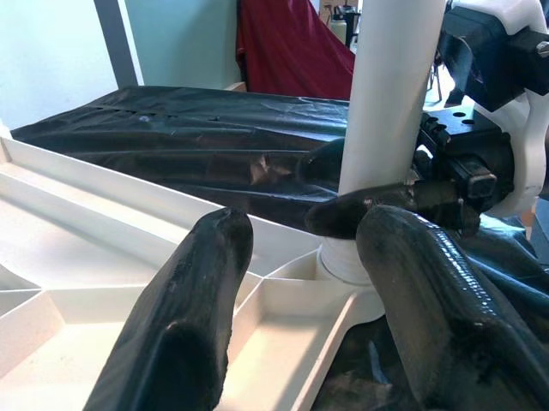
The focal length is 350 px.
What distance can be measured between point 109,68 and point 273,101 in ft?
1.527

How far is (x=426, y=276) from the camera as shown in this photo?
2.58 inches

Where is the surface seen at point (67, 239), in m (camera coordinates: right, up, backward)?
(-0.173, -0.031, -0.271)

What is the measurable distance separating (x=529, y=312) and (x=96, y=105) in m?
0.676

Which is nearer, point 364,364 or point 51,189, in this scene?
point 364,364

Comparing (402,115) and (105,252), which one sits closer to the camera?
(402,115)

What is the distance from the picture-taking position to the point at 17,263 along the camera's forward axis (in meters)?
0.247

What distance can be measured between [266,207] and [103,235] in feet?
0.460

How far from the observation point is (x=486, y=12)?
0.487 ft

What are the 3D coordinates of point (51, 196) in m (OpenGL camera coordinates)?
(-0.199, 0.004, -0.289)

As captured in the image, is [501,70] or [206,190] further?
[206,190]

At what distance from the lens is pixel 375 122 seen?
0.159 metres

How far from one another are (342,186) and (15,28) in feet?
2.300

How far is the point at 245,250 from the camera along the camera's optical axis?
0.093m

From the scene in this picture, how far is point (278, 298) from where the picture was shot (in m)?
0.202

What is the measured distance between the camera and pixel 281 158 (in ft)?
1.314

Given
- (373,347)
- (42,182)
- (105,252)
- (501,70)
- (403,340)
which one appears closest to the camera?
(403,340)

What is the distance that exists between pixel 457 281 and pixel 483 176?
0.382 ft

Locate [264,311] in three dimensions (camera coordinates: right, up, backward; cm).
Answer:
(-1.0, -6.6, -20.4)

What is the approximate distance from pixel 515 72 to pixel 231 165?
0.950ft

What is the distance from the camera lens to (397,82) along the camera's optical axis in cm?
14.7

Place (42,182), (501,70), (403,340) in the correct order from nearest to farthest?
(403,340), (501,70), (42,182)

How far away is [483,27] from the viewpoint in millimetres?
146
